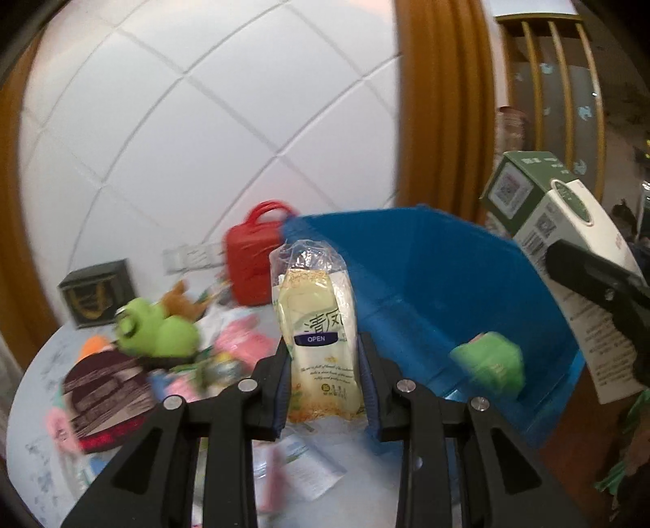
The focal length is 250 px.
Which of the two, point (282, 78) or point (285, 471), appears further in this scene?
point (282, 78)

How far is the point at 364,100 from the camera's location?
0.73 m

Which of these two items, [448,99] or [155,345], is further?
[448,99]

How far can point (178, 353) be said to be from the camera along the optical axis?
444 mm

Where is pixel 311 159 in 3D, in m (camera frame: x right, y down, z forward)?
(-0.040, -0.381, 0.779)

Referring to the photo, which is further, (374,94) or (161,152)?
(374,94)

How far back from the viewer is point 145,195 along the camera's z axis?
0.61 metres

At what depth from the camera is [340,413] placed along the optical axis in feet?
0.33

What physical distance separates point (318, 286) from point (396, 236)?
627 millimetres

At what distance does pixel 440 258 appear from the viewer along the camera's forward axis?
2.086 feet

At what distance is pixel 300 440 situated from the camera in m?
0.37

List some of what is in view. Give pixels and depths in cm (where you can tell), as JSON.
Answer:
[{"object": "red case", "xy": [252, 260], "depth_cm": 65.8}, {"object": "yellow tissue pack", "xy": [319, 329], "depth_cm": 10.8}, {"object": "round white table", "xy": [33, 406]}, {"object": "blue bin", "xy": [447, 284], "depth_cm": 62.2}, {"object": "dark box", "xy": [98, 293]}, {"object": "green plush toy", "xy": [159, 331], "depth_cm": 45.0}]

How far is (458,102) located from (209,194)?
95.0cm

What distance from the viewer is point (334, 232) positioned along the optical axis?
606 millimetres

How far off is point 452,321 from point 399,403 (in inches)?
25.16

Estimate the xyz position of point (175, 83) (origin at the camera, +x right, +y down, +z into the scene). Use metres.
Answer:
(-0.459, -0.589, 0.503)

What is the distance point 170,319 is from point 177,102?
0.63m

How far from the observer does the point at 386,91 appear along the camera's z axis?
28.93 inches
